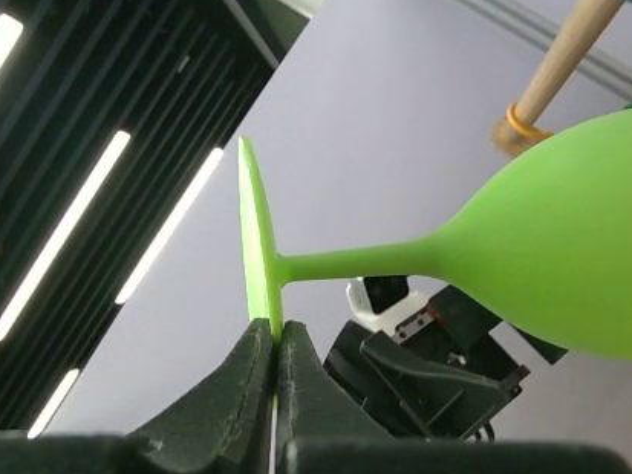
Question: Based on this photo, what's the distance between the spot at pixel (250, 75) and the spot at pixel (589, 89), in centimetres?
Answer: 293.4

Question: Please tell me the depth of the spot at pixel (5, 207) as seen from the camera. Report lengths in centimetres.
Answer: 283.2

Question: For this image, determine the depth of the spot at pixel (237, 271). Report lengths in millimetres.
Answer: 978

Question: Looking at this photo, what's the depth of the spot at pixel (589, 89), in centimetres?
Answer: 85.2

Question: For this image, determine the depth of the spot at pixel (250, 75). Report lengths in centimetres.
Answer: 357.8

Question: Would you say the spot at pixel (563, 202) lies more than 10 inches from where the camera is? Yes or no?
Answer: No.

